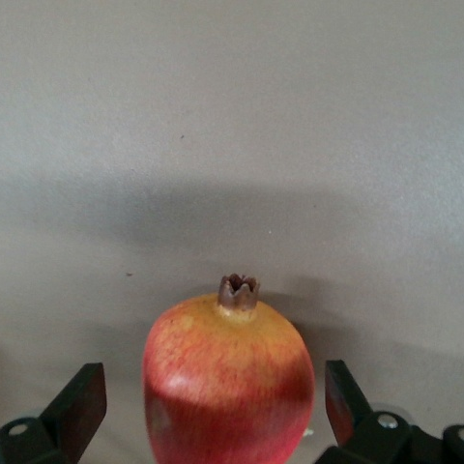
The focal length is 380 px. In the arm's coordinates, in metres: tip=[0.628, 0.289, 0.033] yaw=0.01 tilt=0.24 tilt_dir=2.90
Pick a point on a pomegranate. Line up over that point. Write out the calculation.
Pomegranate: at (227, 387)
Where the gripper would land: (215, 369)
Gap right in the picture ≈ 0.014 m
Gap up in the picture ≈ 0.008 m (measured parallel to the ground, though from here the point appears below the landing spot)
Picture right, in the arm's axes = (cos(yaw), sin(yaw)) = (cos(0.01), sin(0.01)) = (1.000, 0.010)
Picture up, in the arm's axes = (-sin(yaw), cos(yaw)) = (-0.010, 1.000)
Move = gap right × picture right + gap up × picture up = 0.014 × (1.000, 0.010) + 0.008 × (-0.010, 1.000) = (0.014, 0.008) m
Goal = tip + move = (0.628, 0.289) + (0.014, 0.008) = (0.642, 0.297) m
Length of the move = √(0.014² + 0.008²) = 0.016 m
Lined up to begin with (within 0.02 m)? 0.016 < 0.02, so yes
